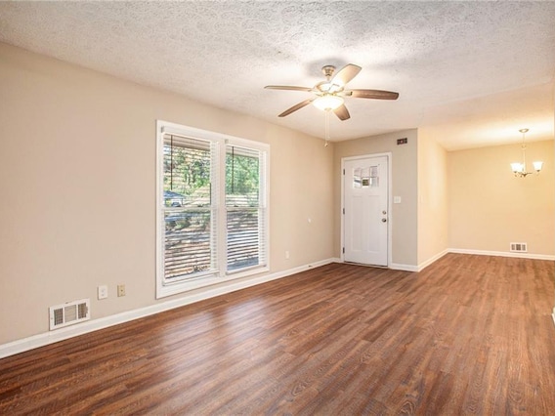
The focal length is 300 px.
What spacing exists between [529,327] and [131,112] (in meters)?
4.60

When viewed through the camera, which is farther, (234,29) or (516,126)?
(516,126)

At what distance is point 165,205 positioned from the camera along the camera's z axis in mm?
3551

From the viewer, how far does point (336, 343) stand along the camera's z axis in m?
2.57

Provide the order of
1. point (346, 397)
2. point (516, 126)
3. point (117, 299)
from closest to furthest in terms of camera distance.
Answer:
point (346, 397) < point (117, 299) < point (516, 126)

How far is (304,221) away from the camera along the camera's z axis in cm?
551

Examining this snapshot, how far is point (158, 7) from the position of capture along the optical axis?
2.06 metres

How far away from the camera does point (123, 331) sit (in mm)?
2914

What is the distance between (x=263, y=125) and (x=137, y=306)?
9.99ft

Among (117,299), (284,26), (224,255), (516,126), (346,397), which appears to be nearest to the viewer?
(346,397)

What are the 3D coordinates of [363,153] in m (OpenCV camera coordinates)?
(1.75, -1.09, 5.88)

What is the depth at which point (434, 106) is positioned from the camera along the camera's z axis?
3.97 m

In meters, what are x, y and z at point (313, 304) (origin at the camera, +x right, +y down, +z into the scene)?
(0.44, 1.17, 3.59)

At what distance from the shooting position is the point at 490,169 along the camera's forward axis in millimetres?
6733

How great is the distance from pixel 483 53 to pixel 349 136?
325cm

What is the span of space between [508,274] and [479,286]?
1.17 metres

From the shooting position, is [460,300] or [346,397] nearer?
[346,397]

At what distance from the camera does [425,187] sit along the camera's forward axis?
5.63m

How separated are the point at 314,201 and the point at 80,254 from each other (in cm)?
391

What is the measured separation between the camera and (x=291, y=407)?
176 cm

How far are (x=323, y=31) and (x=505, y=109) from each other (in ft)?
11.0

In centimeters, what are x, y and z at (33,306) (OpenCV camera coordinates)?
(-207, 84, 263)

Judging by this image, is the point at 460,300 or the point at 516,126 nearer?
the point at 460,300
